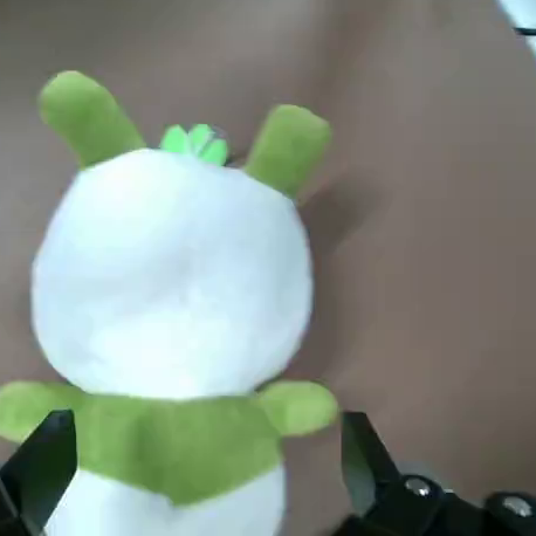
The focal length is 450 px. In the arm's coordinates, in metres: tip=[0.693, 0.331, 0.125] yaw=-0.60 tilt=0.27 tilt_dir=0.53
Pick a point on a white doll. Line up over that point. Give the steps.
White doll: at (173, 284)
Where the gripper would land: (206, 397)
Error right in the picture ≈ -0.014 m
Error up in the picture ≈ 0.047 m
Picture right, in the arm's axes = (cos(yaw), sin(yaw)) = (cos(-0.60), sin(-0.60)) = (0.825, -0.565)
Picture up, in the arm's axes = (-sin(yaw), cos(yaw)) = (0.565, 0.825)
Move = error right × picture right + error up × picture up = -0.014 × (0.825, -0.565) + 0.047 × (0.565, 0.825) = (0.015, 0.047) m
New position = tip + move = (0.693, 0.331) + (0.015, 0.047) = (0.708, 0.378) m
Length of the move = √(0.015² + 0.047²) = 0.049 m
Lined up already (within 0.02 m)? 0.049 ≥ 0.02, so no
